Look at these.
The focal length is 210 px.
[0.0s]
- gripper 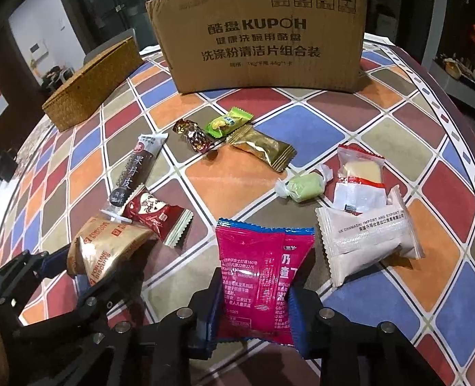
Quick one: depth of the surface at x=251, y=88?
9.6 inches.
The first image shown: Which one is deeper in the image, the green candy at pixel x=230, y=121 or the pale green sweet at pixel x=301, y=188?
The green candy.
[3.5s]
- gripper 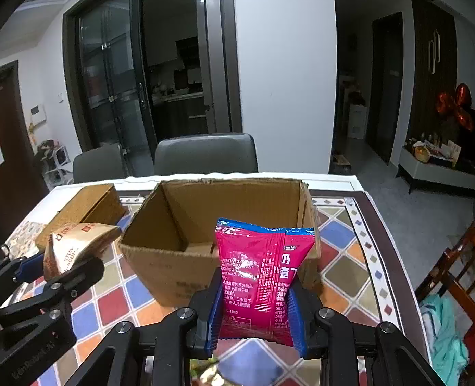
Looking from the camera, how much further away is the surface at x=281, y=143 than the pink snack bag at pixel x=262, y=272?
49.1 inches.
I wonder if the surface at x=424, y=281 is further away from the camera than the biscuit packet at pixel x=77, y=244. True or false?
True.
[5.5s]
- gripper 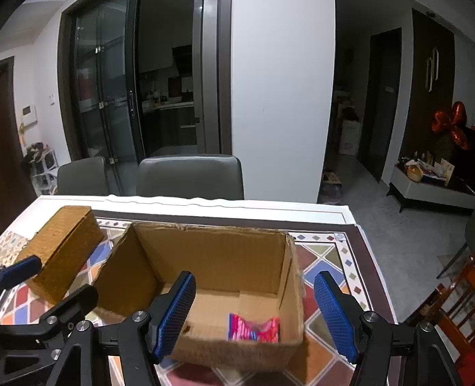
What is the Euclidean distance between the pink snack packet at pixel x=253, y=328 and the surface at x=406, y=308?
50.4 inches.
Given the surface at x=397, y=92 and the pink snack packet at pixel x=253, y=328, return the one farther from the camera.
The surface at x=397, y=92.
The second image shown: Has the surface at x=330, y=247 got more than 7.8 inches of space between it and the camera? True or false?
True.
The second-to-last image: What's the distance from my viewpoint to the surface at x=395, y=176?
77.0 inches.
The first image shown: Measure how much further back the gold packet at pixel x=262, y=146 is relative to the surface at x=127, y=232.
1.3 inches.
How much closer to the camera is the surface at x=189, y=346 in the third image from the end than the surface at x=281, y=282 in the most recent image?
9.3 inches.
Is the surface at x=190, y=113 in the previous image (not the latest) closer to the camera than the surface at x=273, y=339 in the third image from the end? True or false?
False.
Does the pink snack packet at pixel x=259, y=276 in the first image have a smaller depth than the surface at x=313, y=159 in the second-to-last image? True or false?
True.
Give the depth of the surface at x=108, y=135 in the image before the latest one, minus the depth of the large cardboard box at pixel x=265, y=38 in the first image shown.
57.0 inches.
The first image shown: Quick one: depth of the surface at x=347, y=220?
4.4 inches.
